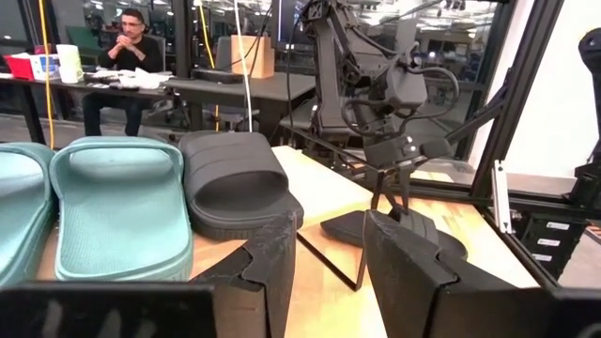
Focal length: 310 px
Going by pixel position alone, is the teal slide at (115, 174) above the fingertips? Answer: Yes.
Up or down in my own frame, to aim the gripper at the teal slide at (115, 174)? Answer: It's down.
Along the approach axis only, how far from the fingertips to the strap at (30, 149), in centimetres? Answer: I'd say 14.3 cm.
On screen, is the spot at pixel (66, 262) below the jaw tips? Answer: Yes.
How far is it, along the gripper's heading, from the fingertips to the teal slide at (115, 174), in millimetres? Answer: Estimated 170 mm.
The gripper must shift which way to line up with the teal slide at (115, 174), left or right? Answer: My answer: left.
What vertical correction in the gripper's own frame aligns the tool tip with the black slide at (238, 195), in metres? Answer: Move the gripper 0.053 m down.
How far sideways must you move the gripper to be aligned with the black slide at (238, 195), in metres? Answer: Something like 0.066 m to the left.
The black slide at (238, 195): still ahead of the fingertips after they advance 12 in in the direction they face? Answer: no
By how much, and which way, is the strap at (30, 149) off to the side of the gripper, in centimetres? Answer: It comes to 23.7 cm to the left.
